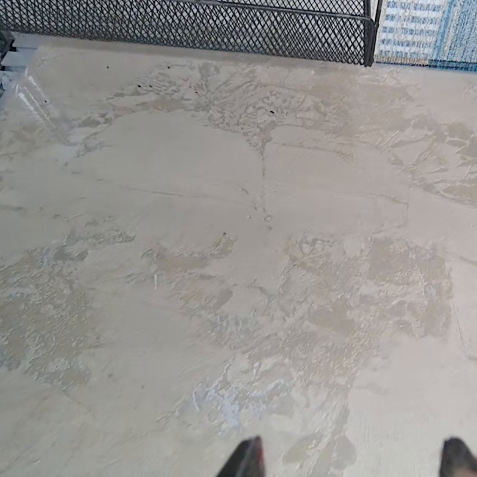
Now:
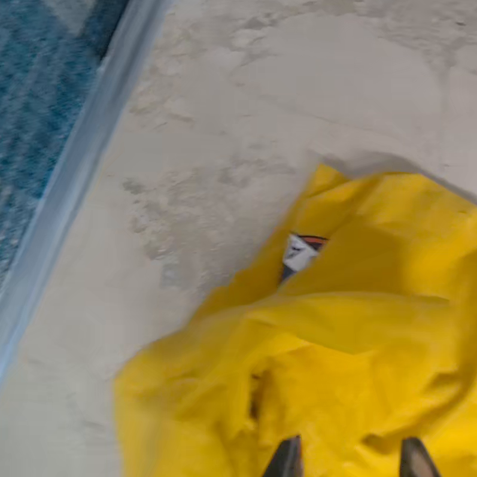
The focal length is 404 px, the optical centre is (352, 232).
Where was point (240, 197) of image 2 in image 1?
[77, 270]
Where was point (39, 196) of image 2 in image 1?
out of view
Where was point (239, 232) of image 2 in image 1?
[75, 301]
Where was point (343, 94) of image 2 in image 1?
[175, 171]
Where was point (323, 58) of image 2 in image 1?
[155, 145]
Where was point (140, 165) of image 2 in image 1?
out of view
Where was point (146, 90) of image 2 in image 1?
out of view
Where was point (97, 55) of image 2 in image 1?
out of view
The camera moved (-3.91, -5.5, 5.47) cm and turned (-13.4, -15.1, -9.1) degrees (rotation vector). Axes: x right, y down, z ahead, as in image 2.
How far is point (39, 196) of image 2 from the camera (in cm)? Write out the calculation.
In image 1: out of view, so can't triangulate
Estimated depth ~ 37.2 cm
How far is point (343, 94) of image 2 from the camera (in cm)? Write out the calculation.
In image 1: (175, 171)
Lens distortion: small, but non-square pixels can throw off triangulation
Estimated depth ~ 32.2 cm
